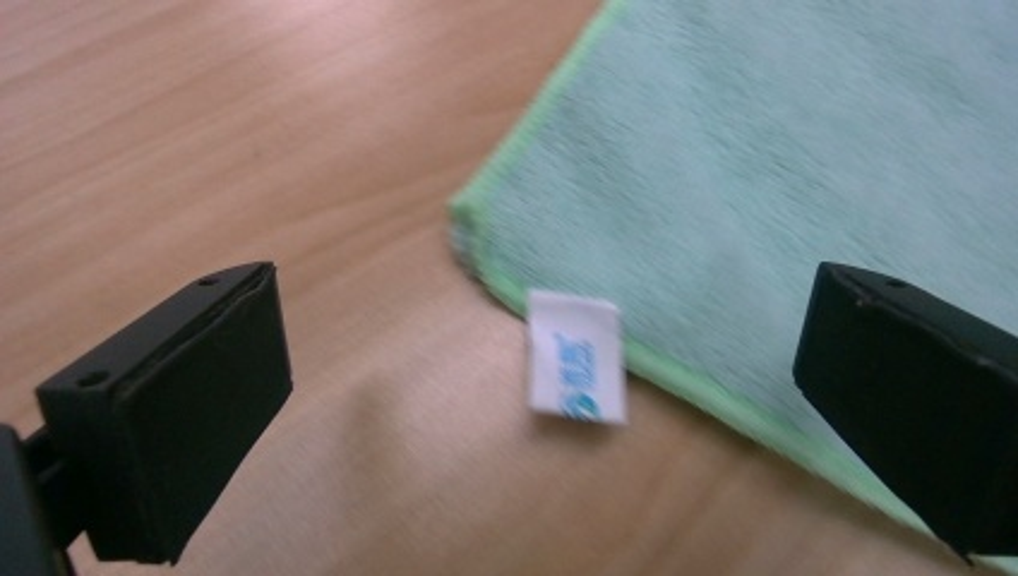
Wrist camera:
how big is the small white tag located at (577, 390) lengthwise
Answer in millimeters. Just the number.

30

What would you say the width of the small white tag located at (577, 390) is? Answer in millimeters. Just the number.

21

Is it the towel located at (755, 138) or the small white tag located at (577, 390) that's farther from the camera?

towel

